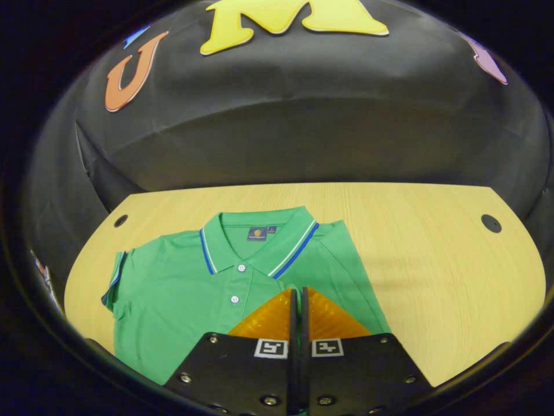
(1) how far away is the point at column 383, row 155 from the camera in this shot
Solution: about 11.2 inches
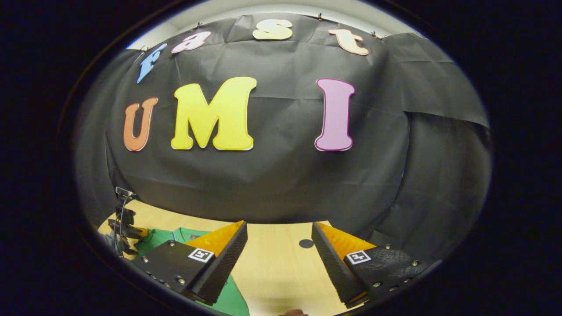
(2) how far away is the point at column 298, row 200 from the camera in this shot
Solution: about 20.8 inches
